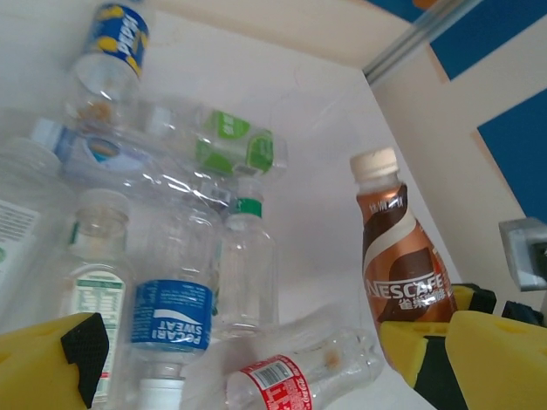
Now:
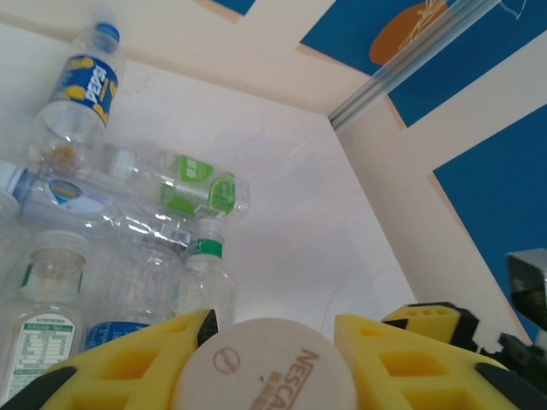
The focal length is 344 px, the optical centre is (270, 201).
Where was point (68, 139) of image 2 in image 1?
[104, 94]
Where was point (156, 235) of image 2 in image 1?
[196, 193]
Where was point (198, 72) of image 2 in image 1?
[228, 23]
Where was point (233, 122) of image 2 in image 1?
[266, 77]
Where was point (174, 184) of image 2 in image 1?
[211, 141]
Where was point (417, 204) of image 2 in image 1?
[457, 163]
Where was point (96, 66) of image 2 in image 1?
[126, 16]
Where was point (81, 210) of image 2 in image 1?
[120, 169]
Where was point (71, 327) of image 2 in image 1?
[121, 284]
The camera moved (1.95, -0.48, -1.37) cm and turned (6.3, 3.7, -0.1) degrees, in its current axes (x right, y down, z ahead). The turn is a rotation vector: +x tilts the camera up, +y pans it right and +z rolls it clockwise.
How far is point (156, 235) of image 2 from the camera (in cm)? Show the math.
In image 1: (196, 193)
Lens distortion: small
Corrected for the turn = (196, 193) rotated by (-6.3, -3.7, 0.1) degrees = (172, 231)
Shift in x = 172 - 156 = 16 px
Pixels from centre = 172 - 270 = -98 px
Depth = (focal length · move right - pixels from centre · move ahead) / shift = (344 · 1.95 - (-98) · (-1.37)) / 16 = (670.8 - 134.26) / 16 = 536.54 / 16 = 33.5 cm
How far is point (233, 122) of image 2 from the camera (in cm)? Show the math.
In image 1: (266, 77)
Lens distortion: small
Corrected for the turn = (266, 77) rotated by (-6.3, -3.7, 0.1) degrees = (244, 118)
Shift in x = 244 - 233 = 11 px
Pixels from centre = 244 - 270 = -26 px
Depth = (focal length · move right - pixels from centre · move ahead) / shift = (344 · 1.95 - (-26) · (-1.37)) / 11 = (670.8 - 35.62) / 11 = 635.18 / 11 = 57.7 cm
